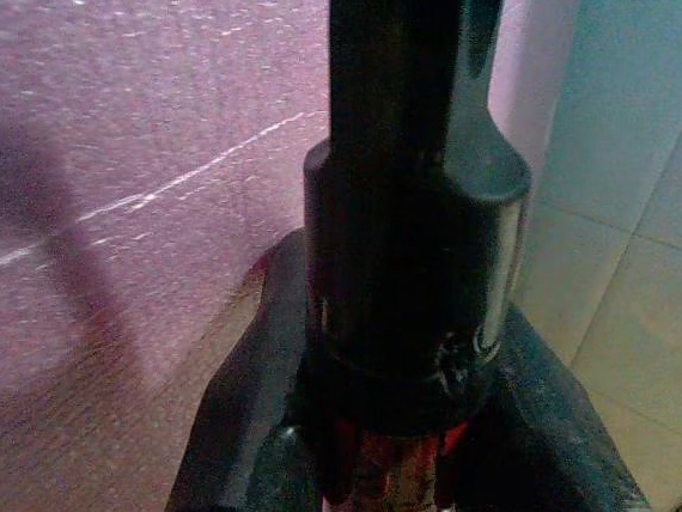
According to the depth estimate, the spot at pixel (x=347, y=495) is 2.7 in from the camera.
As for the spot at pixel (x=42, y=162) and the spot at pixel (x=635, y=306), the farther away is the spot at pixel (x=635, y=306).
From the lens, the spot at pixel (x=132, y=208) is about 3.0 in away.
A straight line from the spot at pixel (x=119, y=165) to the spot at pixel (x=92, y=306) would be 0.9 in long.
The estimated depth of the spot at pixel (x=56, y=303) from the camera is 2.8 in.
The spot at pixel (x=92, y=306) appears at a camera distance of 3.0 in.
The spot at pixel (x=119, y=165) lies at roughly 2.8 in from the camera.
